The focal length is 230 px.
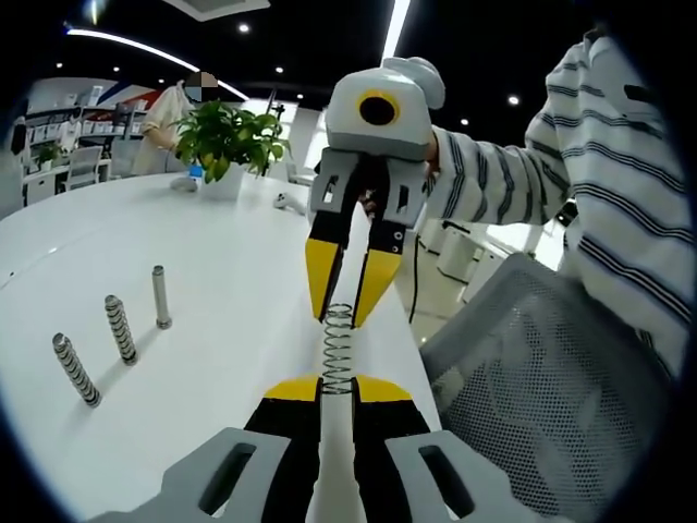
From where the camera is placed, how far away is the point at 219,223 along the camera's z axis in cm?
44.8

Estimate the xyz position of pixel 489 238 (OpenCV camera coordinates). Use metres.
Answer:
(2.927, -0.658, 3.871)

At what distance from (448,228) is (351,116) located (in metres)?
4.178

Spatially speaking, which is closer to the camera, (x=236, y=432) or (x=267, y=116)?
(x=236, y=432)

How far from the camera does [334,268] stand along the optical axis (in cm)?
13.8

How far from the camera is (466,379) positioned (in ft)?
0.671

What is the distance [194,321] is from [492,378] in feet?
0.997

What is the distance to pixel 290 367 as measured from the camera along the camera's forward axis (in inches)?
7.11

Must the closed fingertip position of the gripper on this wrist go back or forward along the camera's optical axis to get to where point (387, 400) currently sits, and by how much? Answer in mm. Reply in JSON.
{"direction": "back", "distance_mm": 38}

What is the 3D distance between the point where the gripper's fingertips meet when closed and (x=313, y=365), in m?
0.085

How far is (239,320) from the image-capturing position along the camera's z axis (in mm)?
212

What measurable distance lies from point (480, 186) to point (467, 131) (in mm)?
5004

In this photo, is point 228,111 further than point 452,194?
Yes

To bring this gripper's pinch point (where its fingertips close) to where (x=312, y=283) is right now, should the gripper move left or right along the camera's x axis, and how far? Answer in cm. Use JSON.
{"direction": "left", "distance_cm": 2.2}

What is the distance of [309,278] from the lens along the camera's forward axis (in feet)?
0.446

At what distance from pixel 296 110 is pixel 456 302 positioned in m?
5.473

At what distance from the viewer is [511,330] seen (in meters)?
0.190

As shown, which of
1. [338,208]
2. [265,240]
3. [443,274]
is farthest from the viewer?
[443,274]

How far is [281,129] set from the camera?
23.98 inches

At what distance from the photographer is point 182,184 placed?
0.652 metres

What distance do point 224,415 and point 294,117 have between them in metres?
6.121

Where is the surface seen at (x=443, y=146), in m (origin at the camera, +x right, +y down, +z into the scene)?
(0.109, -0.134, 0.203)

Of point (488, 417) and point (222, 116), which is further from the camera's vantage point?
point (222, 116)

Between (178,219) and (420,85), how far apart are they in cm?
51.1

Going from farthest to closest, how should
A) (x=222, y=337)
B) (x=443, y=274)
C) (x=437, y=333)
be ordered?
1. (x=443, y=274)
2. (x=437, y=333)
3. (x=222, y=337)

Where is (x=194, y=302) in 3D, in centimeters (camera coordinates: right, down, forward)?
(-16.0, 3.4, 21.0)

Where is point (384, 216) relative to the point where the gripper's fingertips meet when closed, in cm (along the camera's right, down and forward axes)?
(2.4, -9.4, 3.0)
